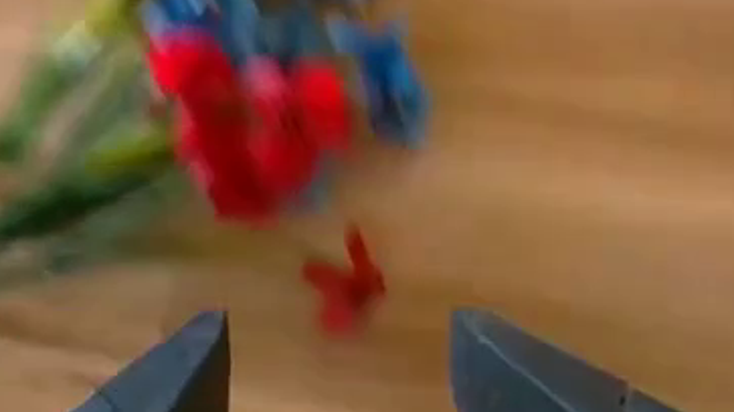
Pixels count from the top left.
Work out how far point (276, 235) is from the camera's viewpoint.

about 25.7 cm

What's the depth to point (140, 249)?

about 26.7 cm

how far away is point (369, 368) from point (223, 112)

about 10.9 cm

Let me check the distance from point (276, 235) to point (532, 368).

about 18.2 cm

From point (371, 118), how far is point (140, 249)?

about 11.0 cm

